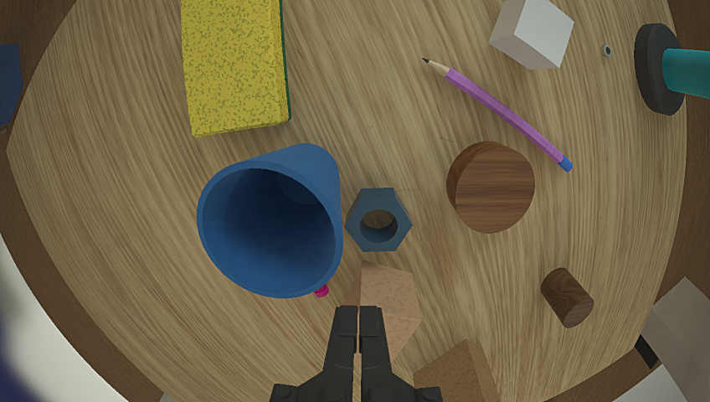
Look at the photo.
<question>I want to know how far the block seen at column 532, row 33 is from the box seen at column 392, row 300. Answer in centimetres. Tell me briefly.</question>
<answer>Approximately 18.9 cm.</answer>
<question>Could you work out the distance between the pencil seen at column 501, row 112 and the nut seen at column 381, row 235, in centimetres? Tell me briefly.</question>
<answer>Somewhere around 11.8 cm.</answer>
<question>Tell me the distance from the viewpoint to the surface at column 577, row 146. Answer in centimetres. Tell me briefly.</question>
<answer>Looks like 16.7 cm.</answer>
